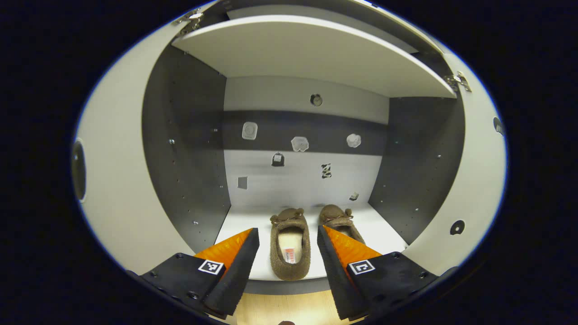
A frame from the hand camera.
- Tell me if the spot at (x=166, y=157) is farther away than the spot at (x=360, y=188). Format: JSON
- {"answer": false}
- What is the distance between the spot at (x=346, y=207) and the spot at (x=223, y=134), measured point to point? Answer in millimeters. Format: JSON
- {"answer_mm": 457}
- Which is the closer of the two, the spot at (x=351, y=173) or the spot at (x=294, y=86)? Format: JSON
- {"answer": "spot at (x=294, y=86)"}
- i need the depth for the spot at (x=346, y=207)
Answer in millimeters. Format: JSON
- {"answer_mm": 447}
- Give the depth of the spot at (x=252, y=238) relative to the camera. Answer in millimeters. Format: JSON
- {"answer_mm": 120}
- Could you estimate how far the spot at (x=223, y=134) is from the camera? Answer in millimeters. Format: JSON
- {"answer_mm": 332}
- What is the Euclidean distance between the spot at (x=360, y=188) and the spot at (x=294, y=86)? Answer in millimeters. Format: JSON
- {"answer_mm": 411}
